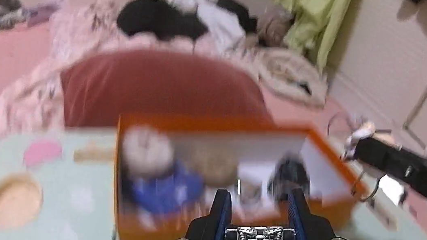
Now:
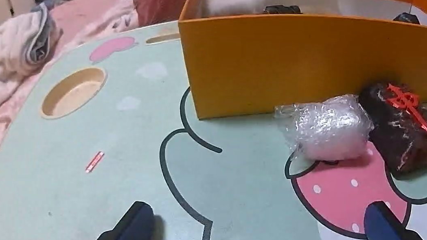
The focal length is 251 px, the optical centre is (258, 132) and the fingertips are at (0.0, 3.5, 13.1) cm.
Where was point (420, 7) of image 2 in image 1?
[311, 140]
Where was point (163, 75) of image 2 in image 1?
[92, 208]
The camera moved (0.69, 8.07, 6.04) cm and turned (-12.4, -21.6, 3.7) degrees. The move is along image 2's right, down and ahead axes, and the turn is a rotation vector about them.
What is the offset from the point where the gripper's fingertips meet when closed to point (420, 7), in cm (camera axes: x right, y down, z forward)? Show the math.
In image 1: (311, 140)
Lens distortion: too large to triangulate
Estimated depth ~ 21.2 cm
Right of the camera ~ 18.1 cm
Down from the camera ~ -13.9 cm
Offset = (right, down, depth) - fingertips = (18.1, -13.9, 21.2) - (0.0, 3.5, 13.1) = (18.1, -17.4, 8.1) cm
Between the fingers? no
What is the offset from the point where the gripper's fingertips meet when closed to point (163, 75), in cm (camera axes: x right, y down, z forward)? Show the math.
In image 1: (92, 208)
Lens distortion: too large to triangulate
Estimated depth ~ 19.8 cm
Right of the camera ~ -8.0 cm
Down from the camera ~ -4.8 cm
Offset = (right, down, depth) - fingertips = (-8.0, -4.8, 19.8) - (0.0, 3.5, 13.1) = (-8.0, -8.3, 6.7) cm
Between the fingers? no
